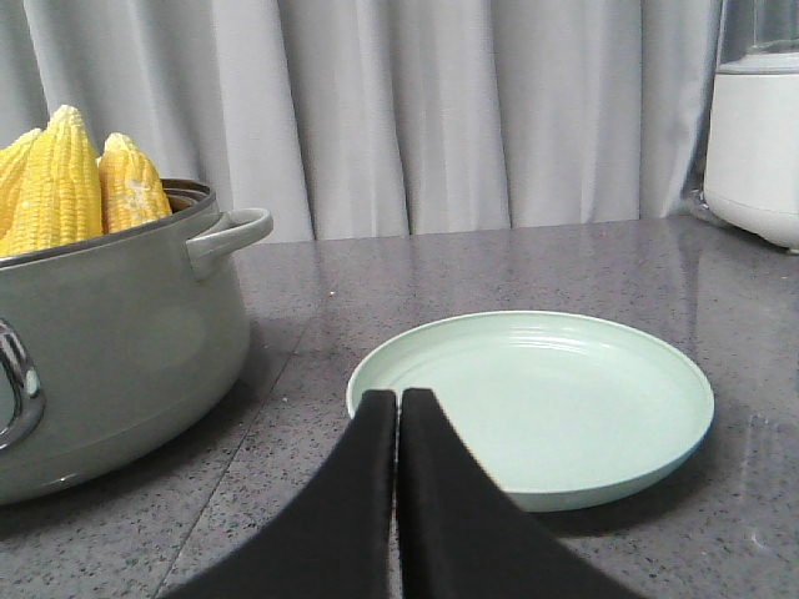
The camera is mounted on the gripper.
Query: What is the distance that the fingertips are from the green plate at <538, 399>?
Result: Something like 0.269 m.
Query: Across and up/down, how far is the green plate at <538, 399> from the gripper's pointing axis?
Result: The gripper should go 0.086 m right and 0.129 m down.
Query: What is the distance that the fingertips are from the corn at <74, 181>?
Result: Something like 0.345 m.
